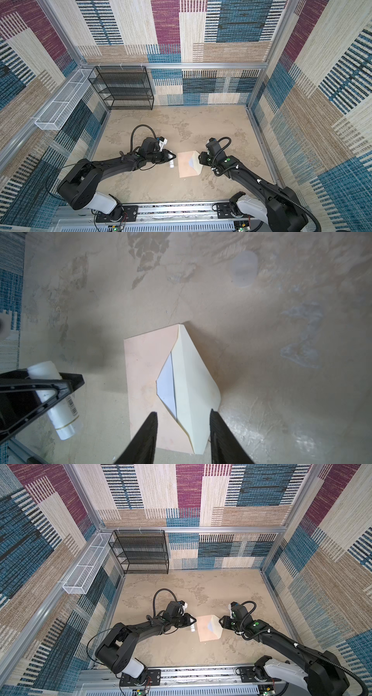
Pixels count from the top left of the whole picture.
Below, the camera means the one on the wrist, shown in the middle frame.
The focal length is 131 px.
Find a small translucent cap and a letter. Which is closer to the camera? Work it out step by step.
Small translucent cap: at (243, 269), depth ≈ 15.2 cm
Letter: at (166, 385), depth ≈ 19.0 cm
Comparison: 15.2 < 19.0
Answer: small translucent cap
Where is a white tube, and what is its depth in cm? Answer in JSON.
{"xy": [61, 404], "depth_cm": 16.0}
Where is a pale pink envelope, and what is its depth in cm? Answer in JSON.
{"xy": [140, 372], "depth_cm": 21.2}
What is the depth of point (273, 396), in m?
0.135
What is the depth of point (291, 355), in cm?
12.9
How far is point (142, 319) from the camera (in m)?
0.216
